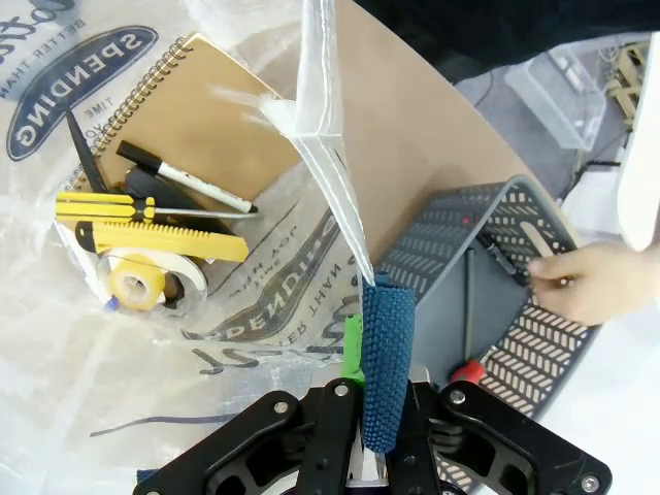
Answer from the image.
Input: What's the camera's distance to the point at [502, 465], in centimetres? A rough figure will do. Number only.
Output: 8
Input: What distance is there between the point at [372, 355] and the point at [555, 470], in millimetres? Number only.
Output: 55
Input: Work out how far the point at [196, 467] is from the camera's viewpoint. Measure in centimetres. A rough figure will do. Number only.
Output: 7
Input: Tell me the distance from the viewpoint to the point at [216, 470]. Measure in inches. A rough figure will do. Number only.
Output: 3
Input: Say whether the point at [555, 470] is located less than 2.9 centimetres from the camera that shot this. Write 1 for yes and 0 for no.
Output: 0
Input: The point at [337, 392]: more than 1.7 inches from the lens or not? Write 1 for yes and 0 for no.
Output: 1
